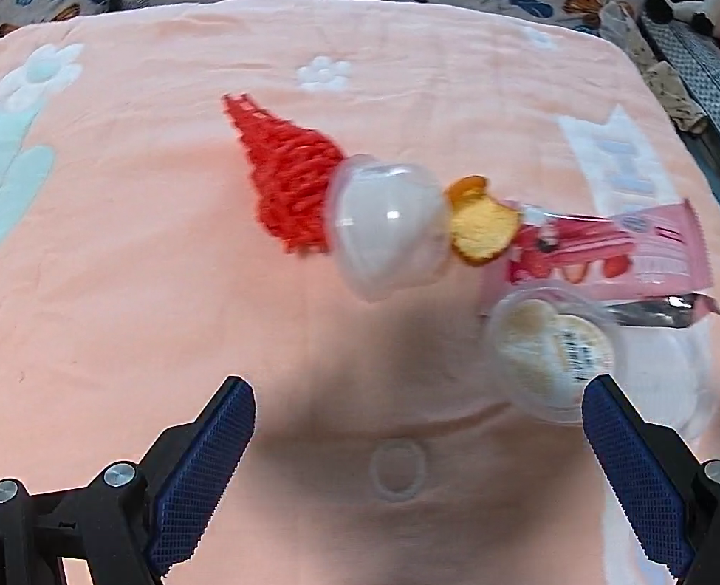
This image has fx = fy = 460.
Input: I'd like the distance from the camera to the spot at pixel (468, 88).
1: 21.3 inches
2: 12.3 inches
Output: 2
Input: What's the camera depth reading for the spot at pixel (546, 134)?
1: 23.4 inches
2: 11.7 inches
Output: 2
Input: Need to know if the spot at pixel (437, 549) is further from the camera than the spot at pixel (84, 92).
1: No
2: Yes
Output: 1
Input: Distance of the spot at pixel (292, 308) from the lens?
1: 4.1 inches
2: 8.6 inches
Output: 2
